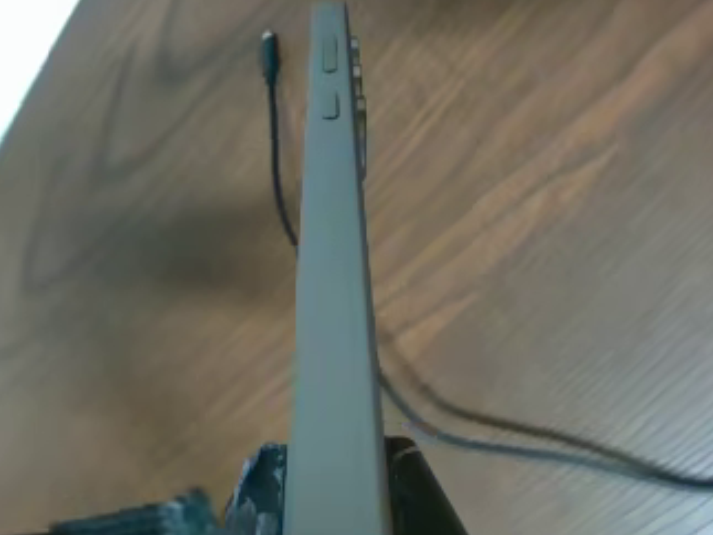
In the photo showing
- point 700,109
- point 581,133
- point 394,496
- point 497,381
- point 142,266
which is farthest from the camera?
point 142,266

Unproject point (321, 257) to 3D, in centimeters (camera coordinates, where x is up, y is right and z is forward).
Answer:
(0.1, -0.5, 9.4)

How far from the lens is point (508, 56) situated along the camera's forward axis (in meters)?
0.360

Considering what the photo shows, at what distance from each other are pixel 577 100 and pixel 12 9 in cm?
37.4

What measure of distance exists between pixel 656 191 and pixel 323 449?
299 millimetres

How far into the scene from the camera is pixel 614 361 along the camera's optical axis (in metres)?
0.345

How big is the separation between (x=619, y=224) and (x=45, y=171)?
0.404 meters

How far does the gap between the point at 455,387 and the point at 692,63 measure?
192mm

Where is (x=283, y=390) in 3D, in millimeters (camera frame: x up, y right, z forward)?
(-74, -44, 434)

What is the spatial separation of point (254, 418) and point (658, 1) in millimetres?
317

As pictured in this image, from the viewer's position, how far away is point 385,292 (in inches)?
15.71

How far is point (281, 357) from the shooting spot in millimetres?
433

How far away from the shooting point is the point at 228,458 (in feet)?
1.500

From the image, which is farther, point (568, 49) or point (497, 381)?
point (497, 381)

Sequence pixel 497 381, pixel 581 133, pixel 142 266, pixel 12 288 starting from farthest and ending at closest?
pixel 12 288 > pixel 142 266 > pixel 497 381 > pixel 581 133

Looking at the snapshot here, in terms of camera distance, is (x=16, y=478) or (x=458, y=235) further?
(x=16, y=478)

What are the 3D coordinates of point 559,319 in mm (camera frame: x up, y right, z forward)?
(-25, 99, 356)

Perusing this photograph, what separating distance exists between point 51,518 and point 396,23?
442 millimetres

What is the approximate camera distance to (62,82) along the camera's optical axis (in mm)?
510

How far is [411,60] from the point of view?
384 millimetres

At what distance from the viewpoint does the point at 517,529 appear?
37.2 cm

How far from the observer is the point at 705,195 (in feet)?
1.059

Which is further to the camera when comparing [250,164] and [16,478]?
[16,478]
